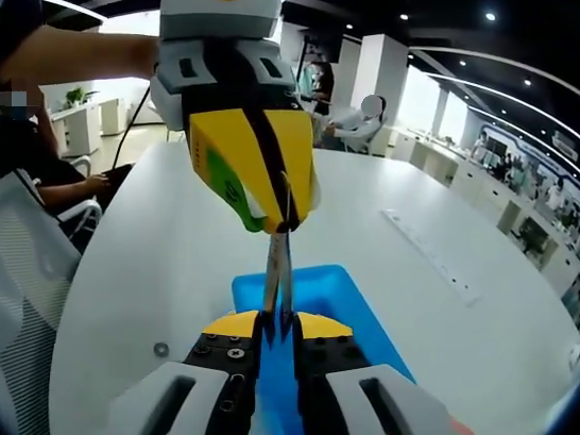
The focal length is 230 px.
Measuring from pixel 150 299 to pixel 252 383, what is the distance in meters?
0.209

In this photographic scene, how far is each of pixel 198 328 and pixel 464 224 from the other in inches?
28.92

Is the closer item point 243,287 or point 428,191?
point 243,287

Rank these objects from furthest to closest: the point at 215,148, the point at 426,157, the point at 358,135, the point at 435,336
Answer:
the point at 426,157, the point at 358,135, the point at 435,336, the point at 215,148

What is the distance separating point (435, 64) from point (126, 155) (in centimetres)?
601.6

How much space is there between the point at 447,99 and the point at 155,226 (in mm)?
6380

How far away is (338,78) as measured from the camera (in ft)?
12.112

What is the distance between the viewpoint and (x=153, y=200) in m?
0.366

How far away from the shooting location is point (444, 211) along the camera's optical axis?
0.603 m

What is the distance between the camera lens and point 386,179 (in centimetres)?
71.9

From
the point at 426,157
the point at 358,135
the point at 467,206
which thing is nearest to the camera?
the point at 467,206

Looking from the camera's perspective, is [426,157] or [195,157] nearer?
[195,157]

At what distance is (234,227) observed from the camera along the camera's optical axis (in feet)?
1.154

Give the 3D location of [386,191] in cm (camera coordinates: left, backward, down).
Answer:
(-28.1, -61.1, -7.3)

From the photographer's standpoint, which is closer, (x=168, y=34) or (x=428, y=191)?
(x=168, y=34)

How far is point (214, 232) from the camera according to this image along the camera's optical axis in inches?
13.02

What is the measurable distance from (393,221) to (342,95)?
425.7cm

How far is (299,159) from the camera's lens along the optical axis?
0.266ft

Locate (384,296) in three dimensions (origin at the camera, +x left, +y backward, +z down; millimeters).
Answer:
(-131, -280, 109)

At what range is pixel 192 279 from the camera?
0.248 meters

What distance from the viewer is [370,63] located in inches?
128.86

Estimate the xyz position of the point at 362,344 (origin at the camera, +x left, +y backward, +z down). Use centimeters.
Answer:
(-7.4, -19.2, 12.7)

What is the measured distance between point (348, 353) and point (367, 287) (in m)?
0.238
